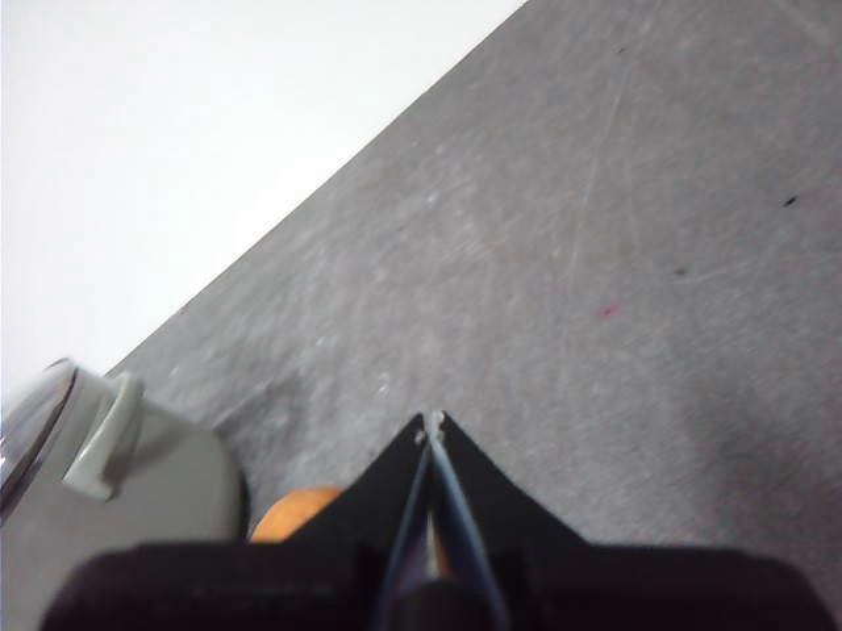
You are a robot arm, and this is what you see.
Along where the gripper points, the separation between its tips and the pot at [117, 498] is 140mm.
Compared with the jaws, the pot at [117, 498] is off to the left.
